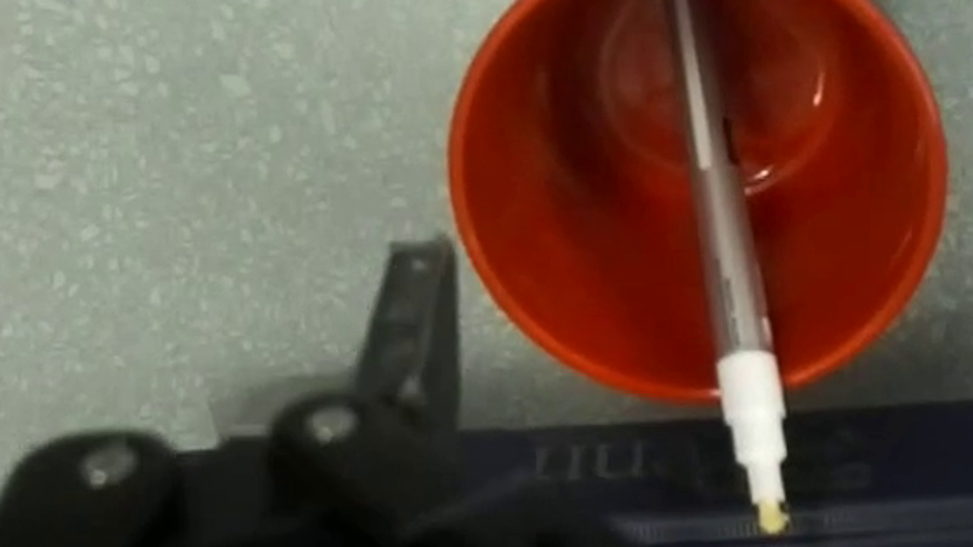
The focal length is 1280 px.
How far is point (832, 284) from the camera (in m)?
0.25
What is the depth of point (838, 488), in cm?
26.3
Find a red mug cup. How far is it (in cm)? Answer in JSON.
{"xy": [571, 157], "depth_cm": 28.6}
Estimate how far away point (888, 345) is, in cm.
32.4
